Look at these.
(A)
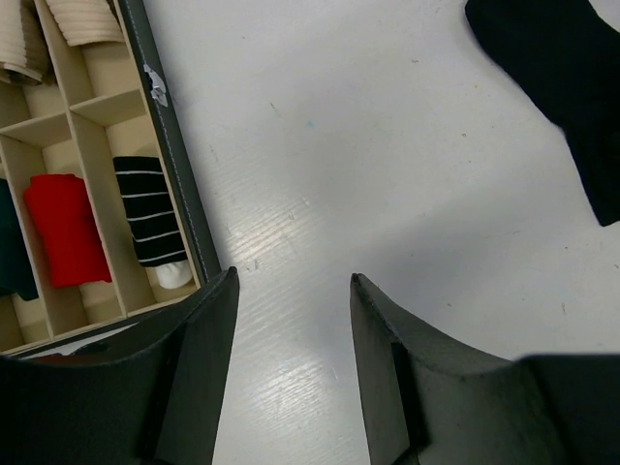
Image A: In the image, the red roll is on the left.
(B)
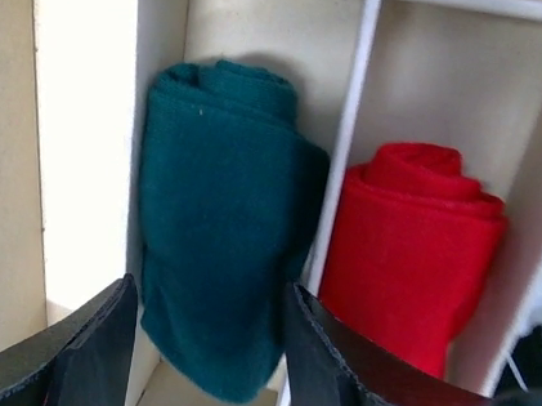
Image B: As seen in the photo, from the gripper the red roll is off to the right.
